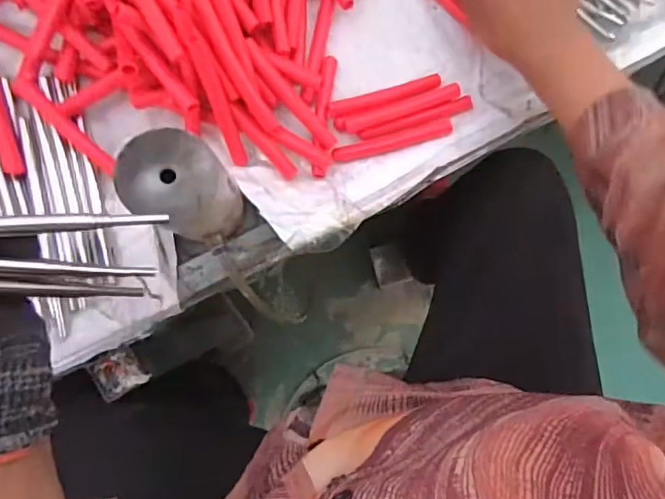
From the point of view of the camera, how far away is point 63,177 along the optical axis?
0.454 meters

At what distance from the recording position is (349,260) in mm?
956

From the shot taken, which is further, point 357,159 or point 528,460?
point 357,159

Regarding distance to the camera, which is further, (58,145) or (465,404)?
(58,145)

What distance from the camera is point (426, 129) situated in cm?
45.8

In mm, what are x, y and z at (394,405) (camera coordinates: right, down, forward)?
(50, 120, 397)

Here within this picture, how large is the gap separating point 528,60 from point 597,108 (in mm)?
73

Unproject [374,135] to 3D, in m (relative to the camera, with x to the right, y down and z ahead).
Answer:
(0.040, -0.101, 0.460)

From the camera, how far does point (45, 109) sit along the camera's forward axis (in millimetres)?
452

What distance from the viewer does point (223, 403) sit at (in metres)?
0.833

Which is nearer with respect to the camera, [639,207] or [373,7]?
[639,207]

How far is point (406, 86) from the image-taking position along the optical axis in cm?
46.2

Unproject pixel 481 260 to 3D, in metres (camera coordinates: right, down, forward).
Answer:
(0.147, 0.011, 0.493)

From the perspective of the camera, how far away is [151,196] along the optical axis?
0.339 m

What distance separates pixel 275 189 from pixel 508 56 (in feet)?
0.710

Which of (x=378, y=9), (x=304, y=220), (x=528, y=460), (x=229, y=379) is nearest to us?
(x=528, y=460)

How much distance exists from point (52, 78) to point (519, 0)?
0.375m

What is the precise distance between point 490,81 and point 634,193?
202 mm

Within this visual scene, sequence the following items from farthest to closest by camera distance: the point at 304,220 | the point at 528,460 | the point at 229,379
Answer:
the point at 229,379 > the point at 304,220 > the point at 528,460

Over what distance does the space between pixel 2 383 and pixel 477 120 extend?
38.2cm

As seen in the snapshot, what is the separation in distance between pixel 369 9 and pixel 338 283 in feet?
1.856

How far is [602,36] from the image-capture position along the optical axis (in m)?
0.444

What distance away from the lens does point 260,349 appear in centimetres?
97.3
